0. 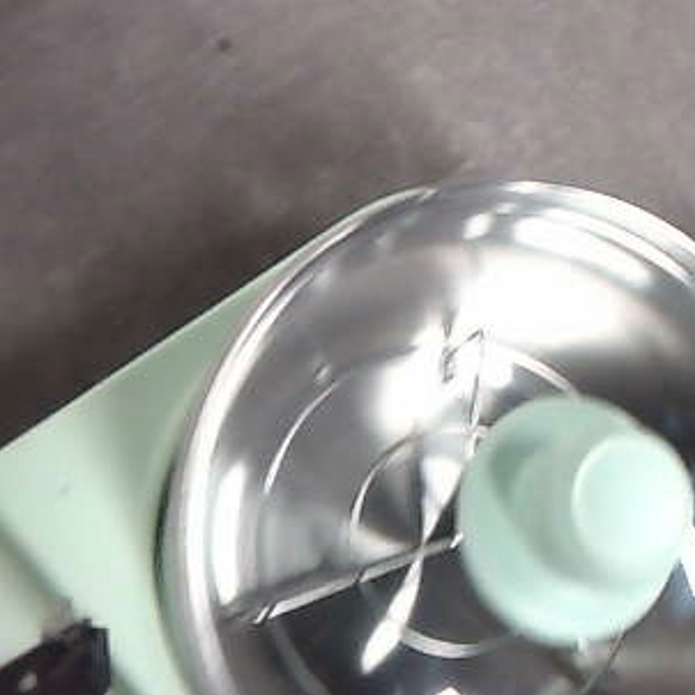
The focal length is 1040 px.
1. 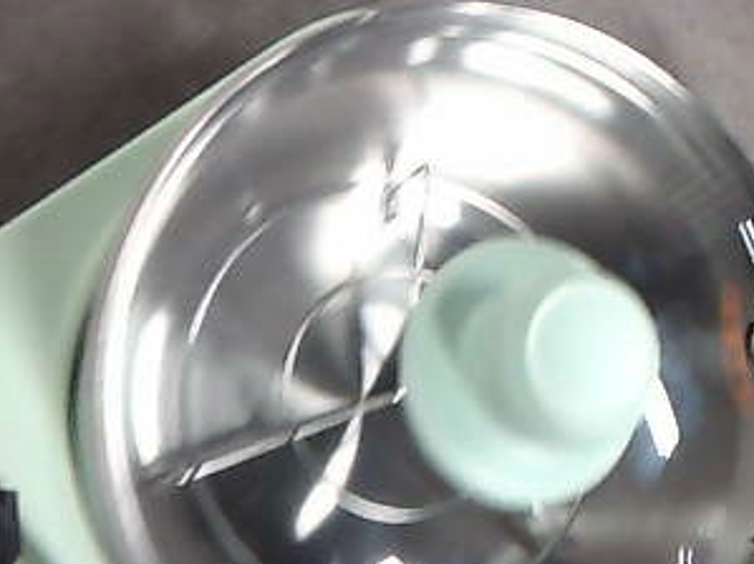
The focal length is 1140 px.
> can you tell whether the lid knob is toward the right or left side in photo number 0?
right
